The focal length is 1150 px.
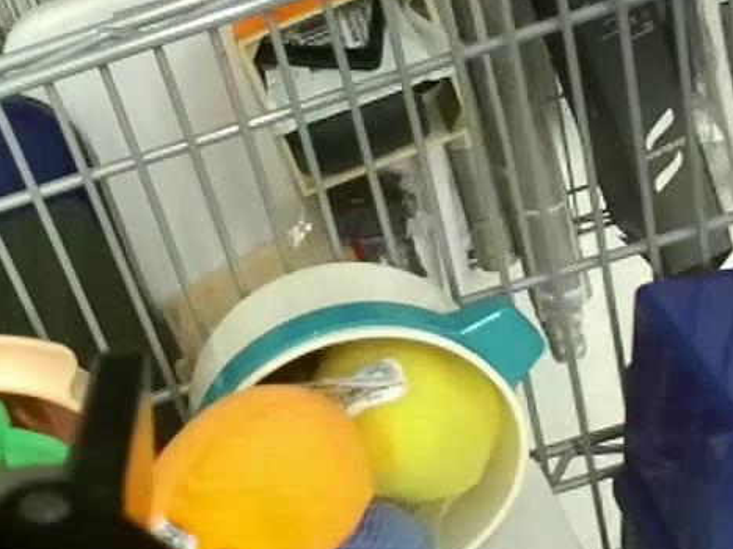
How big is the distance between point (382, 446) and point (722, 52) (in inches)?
25.93

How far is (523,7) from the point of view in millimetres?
991

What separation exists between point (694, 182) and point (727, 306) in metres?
0.56

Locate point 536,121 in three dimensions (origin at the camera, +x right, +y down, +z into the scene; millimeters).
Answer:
(151, -138, 1054)

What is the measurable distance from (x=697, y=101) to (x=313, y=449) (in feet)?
2.34

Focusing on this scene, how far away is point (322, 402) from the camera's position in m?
0.39

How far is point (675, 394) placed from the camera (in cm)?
44.9

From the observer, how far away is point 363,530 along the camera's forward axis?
1.321 ft

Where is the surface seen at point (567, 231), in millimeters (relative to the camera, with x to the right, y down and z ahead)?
(184, -40, 1090)

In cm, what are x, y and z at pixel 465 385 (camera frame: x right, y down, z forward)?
(3.5, 4.0, 41.9)

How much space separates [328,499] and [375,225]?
564 millimetres

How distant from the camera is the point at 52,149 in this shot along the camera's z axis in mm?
823

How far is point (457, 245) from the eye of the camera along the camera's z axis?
40.37 inches

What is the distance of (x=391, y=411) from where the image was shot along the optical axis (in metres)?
0.41

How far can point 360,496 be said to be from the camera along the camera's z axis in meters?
0.38

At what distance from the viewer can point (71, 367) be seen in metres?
0.40

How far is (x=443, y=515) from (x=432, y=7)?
44.5cm

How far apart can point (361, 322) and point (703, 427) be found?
130 millimetres
